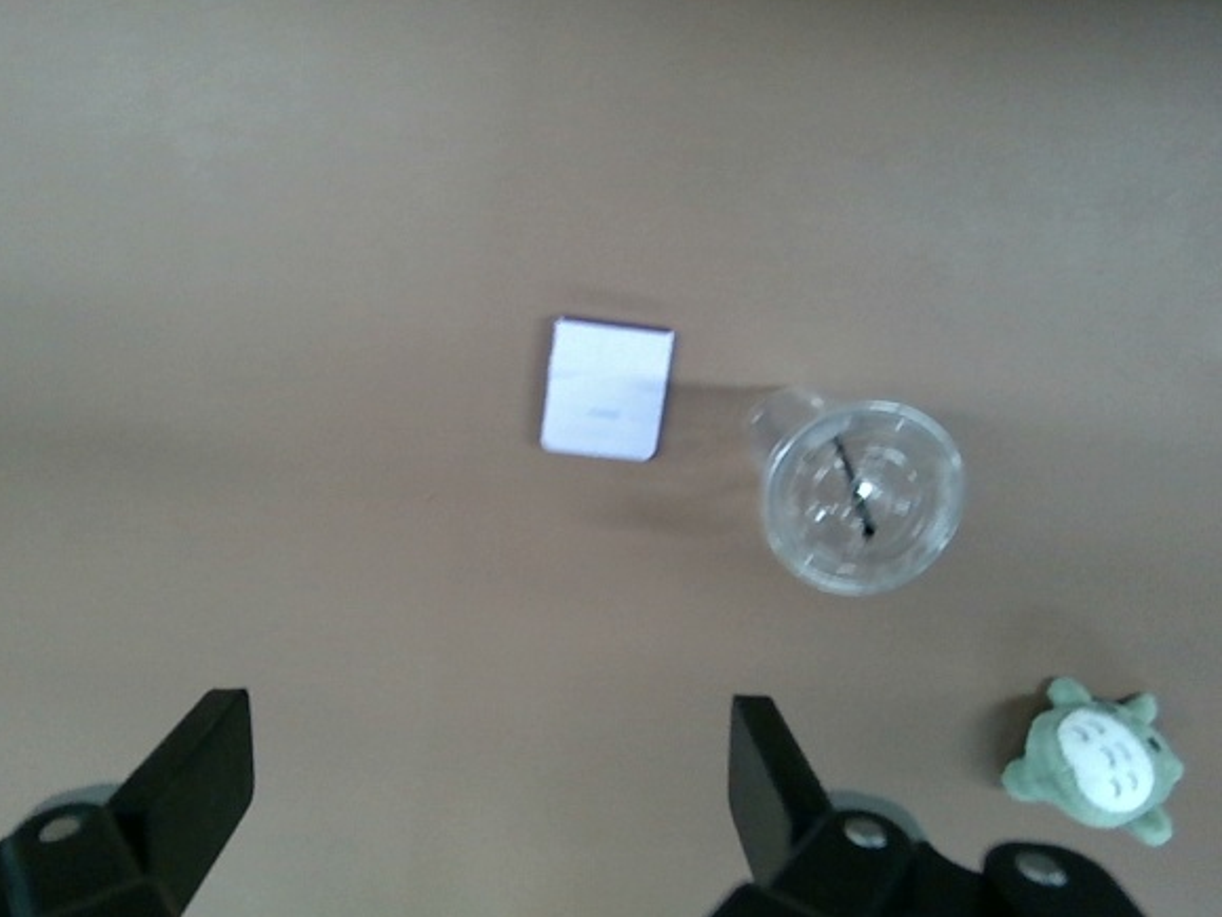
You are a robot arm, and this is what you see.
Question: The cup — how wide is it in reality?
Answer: 101 millimetres.

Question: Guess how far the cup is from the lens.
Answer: 402 millimetres.

